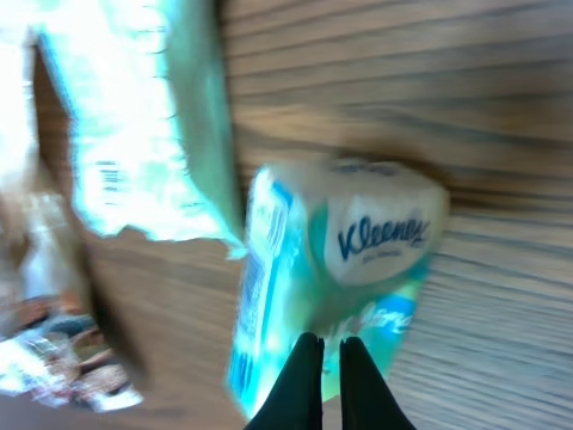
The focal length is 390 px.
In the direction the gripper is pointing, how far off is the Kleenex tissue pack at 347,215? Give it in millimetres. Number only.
11

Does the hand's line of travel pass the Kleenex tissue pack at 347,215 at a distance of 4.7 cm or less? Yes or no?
Yes

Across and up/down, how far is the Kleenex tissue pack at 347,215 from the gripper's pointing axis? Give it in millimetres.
right 1, up 33

